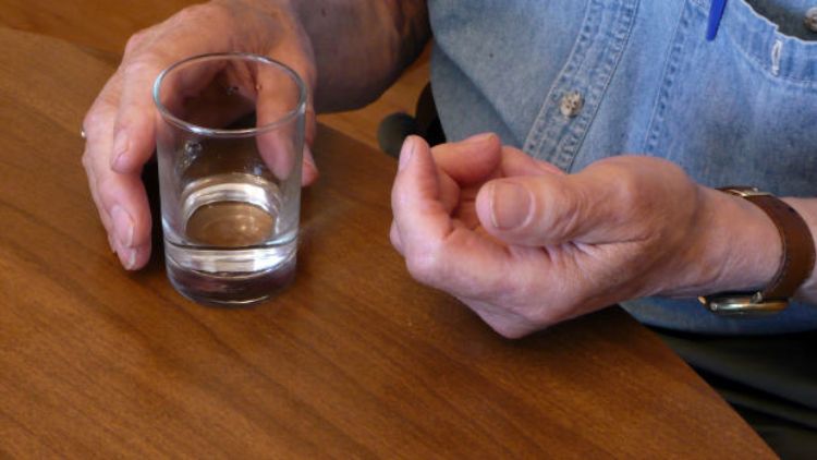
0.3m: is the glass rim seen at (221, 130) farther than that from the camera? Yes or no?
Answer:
Yes.
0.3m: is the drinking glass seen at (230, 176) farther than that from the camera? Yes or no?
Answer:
Yes.
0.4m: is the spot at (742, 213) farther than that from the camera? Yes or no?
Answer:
Yes.
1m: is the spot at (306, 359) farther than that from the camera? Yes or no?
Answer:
No.
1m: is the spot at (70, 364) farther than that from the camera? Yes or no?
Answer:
No.
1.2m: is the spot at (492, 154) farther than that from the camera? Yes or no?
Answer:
No.
